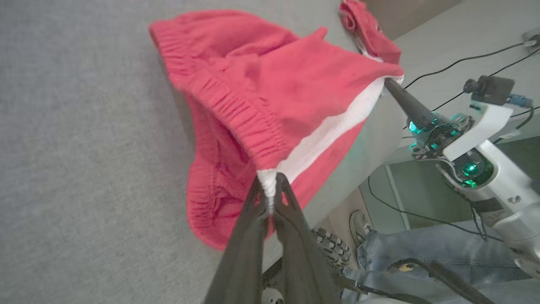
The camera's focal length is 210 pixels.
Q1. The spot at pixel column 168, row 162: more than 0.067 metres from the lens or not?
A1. yes

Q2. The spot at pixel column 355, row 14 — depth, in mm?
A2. Looks like 393 millimetres.

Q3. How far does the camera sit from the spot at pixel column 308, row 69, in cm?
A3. Roughly 21.2 centimetres.

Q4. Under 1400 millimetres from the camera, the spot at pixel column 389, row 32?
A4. yes

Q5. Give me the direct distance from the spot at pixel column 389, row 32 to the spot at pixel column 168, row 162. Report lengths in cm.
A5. My estimate is 102.3 centimetres.

